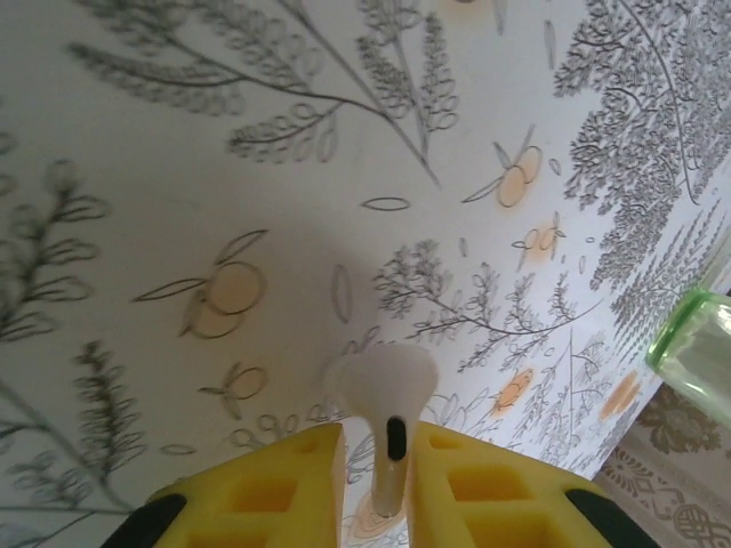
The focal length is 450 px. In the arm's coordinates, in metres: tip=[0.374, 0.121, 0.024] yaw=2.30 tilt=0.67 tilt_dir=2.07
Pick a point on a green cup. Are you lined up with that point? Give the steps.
Green cup: at (696, 344)
Spot straight below the gripper: (374, 443)
Error right in the picture: about 0.238 m
Error up in the picture: about -0.101 m (measured parallel to the ground, though from here the point appears above the landing spot)
Picture right, in the arm's axes = (cos(yaw), sin(yaw)) = (cos(2.30), sin(2.30)) = (-0.666, 0.746)
Picture up, in the arm's axes = (-sin(yaw), cos(yaw)) = (-0.746, -0.666)
Move = error right * picture right + error up * picture up = 0.238 * (-0.666, 0.746) + (-0.101) * (-0.746, -0.666) = (-0.083, 0.245) m
Target = tip + move = (0.374, 0.121) + (-0.083, 0.245) = (0.291, 0.366) m
Distance to move = sqrt((-0.083)^2 + 0.245^2) = 0.259 m
Lined up (within 0.02 m)? 0.259 >= 0.02, so no
